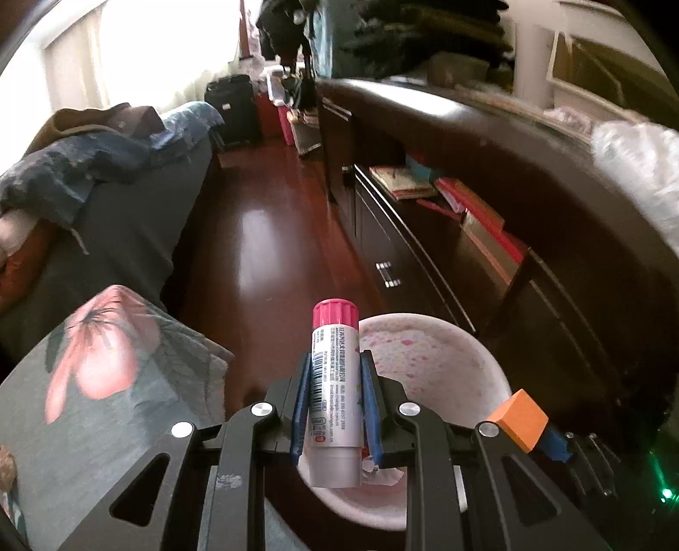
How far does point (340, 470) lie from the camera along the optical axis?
0.080 meters

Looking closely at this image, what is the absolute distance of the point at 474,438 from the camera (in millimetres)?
63

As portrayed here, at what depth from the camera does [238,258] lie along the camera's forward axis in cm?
106.9

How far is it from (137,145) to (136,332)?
2.225ft

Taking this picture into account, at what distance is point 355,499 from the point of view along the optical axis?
0.554 ft

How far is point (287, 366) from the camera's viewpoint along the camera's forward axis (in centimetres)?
72.9

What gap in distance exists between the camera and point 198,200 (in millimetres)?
1216

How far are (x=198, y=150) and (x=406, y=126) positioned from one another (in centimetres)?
127.7

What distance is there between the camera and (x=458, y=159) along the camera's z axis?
27.5 cm

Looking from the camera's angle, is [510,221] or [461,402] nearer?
[510,221]

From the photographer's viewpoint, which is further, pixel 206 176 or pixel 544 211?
pixel 206 176

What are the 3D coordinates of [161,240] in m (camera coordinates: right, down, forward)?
(-0.603, -0.127, 0.747)

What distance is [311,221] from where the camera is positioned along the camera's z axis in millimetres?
1226

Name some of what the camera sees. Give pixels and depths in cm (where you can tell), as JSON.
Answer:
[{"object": "red-brown wooden floor", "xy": [269, 236], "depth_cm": 116.6}, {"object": "white glue stick", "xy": [332, 396], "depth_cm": 9.7}, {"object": "floral cushion", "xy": [105, 365]}, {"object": "orange block", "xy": [517, 419], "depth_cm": 12.3}, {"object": "white bin", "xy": [467, 361], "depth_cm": 26.0}]

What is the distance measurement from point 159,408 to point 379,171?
700 mm

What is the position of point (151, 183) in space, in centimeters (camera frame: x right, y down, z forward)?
(-62.2, -31.8, 68.2)

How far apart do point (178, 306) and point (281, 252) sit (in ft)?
1.568

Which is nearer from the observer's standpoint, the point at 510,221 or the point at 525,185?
the point at 525,185
